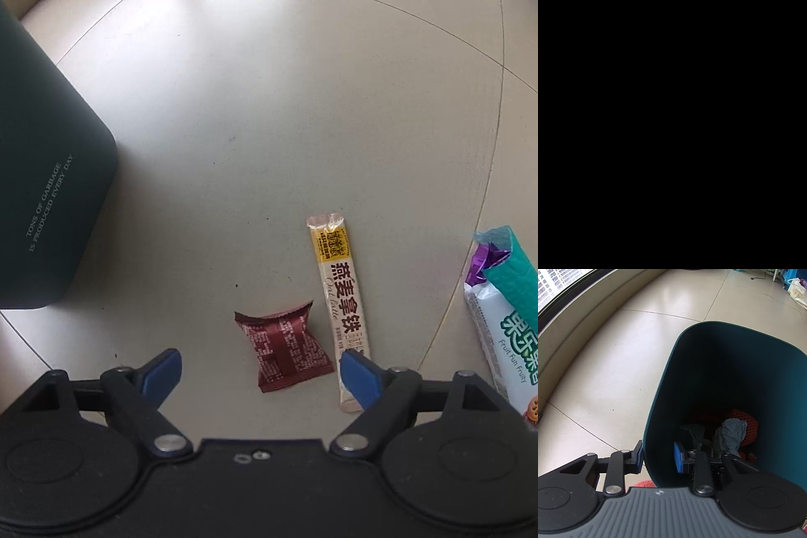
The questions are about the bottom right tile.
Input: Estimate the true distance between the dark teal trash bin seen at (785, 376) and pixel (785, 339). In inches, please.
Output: ~22.3 in.
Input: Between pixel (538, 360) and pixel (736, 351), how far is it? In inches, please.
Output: ~25.9 in.
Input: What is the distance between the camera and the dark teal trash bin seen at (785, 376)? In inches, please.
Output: ~7.8 in.
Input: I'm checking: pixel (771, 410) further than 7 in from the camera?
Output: Yep.
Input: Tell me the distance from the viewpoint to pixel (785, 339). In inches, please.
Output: ~21.5 in.
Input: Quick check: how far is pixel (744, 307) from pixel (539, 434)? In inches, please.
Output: ~44.9 in.
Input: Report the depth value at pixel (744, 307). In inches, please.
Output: ~25.4 in.
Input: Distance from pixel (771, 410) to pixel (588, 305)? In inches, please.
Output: ~31.1 in.
